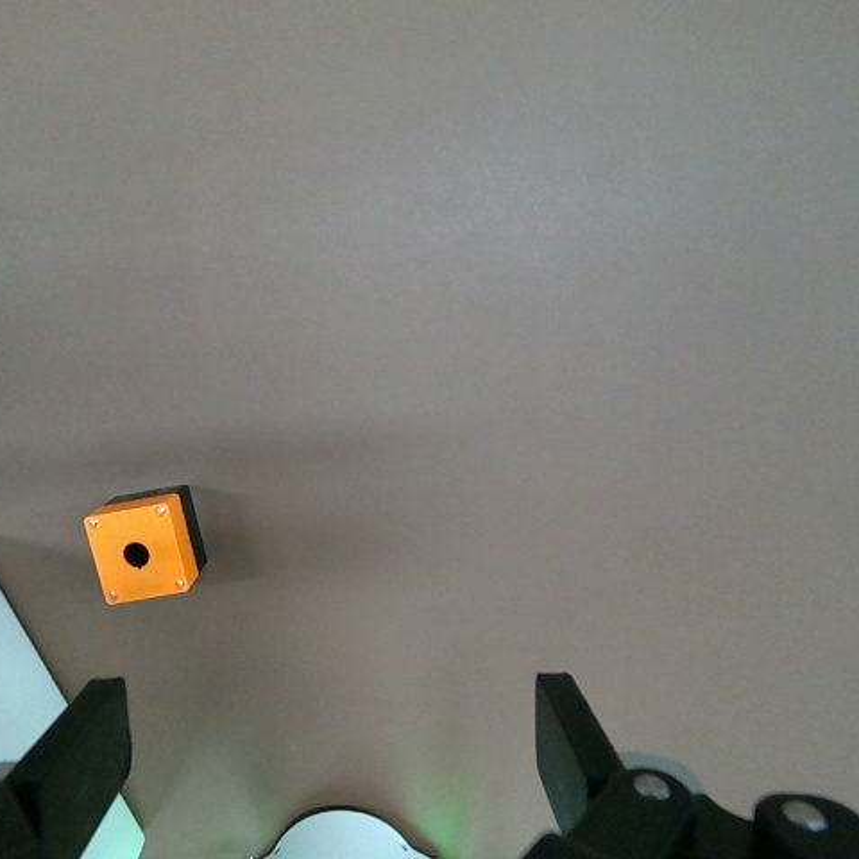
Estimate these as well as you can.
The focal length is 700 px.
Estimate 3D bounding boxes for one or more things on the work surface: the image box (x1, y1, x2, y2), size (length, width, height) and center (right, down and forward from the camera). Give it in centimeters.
- orange and black cube: [84, 485, 206, 605]; [8.5, 8.1, 6.1]; [-24.0, 9.3, 58.5] cm

